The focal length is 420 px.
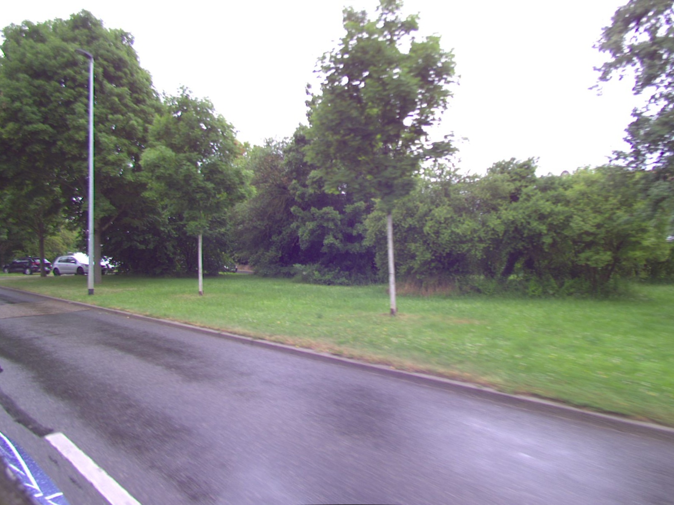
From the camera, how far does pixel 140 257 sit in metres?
27.2

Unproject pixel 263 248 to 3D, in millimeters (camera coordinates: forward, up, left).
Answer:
(32707, 334, 5692)

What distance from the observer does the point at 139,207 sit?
73.7ft

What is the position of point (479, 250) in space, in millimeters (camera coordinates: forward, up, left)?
(15471, 85, -5324)

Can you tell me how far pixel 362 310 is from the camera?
10825 millimetres

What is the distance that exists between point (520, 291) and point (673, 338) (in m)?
9.41

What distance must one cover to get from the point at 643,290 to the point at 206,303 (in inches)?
602

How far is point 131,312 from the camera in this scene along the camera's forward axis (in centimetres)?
1109

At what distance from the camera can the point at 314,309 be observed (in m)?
10.8

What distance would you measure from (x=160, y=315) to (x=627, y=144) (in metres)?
12.2

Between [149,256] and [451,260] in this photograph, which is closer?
[451,260]

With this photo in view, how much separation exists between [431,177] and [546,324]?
4017 millimetres

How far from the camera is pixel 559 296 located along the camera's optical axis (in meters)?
14.8

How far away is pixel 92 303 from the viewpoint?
13.4m

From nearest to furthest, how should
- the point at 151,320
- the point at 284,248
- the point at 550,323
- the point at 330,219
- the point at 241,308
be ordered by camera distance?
the point at 550,323 < the point at 151,320 < the point at 241,308 < the point at 330,219 < the point at 284,248

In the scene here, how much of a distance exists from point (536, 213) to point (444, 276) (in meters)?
4.11

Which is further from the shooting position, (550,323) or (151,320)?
(151,320)

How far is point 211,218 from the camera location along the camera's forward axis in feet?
48.2

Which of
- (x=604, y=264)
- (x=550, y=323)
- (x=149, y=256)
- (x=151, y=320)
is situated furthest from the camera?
(x=149, y=256)

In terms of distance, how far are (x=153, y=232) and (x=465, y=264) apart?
1944cm

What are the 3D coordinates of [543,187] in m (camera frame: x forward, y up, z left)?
(16.34, 2.49, -8.18)

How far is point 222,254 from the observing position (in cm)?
3058

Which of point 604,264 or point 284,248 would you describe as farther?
point 284,248
